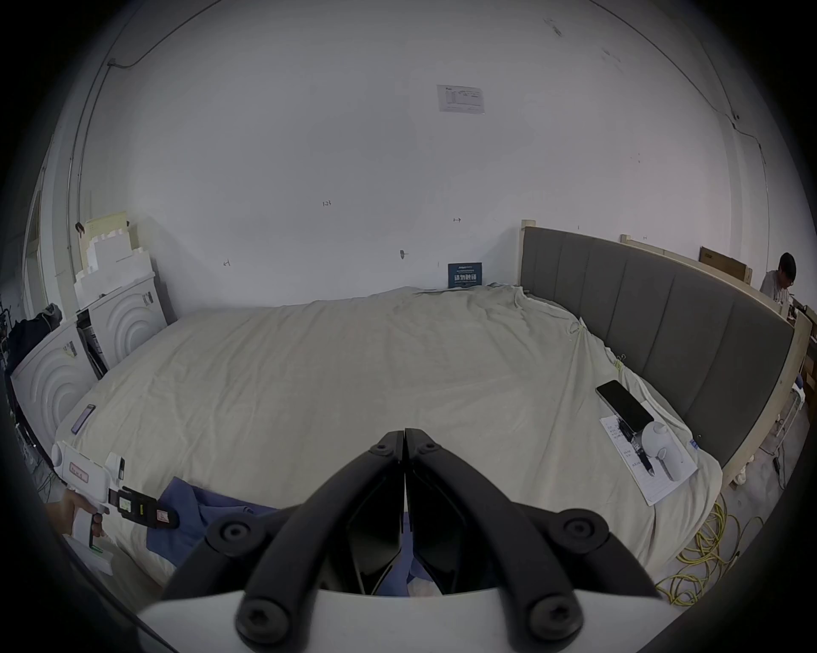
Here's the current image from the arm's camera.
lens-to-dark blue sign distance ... 118.8 centimeters
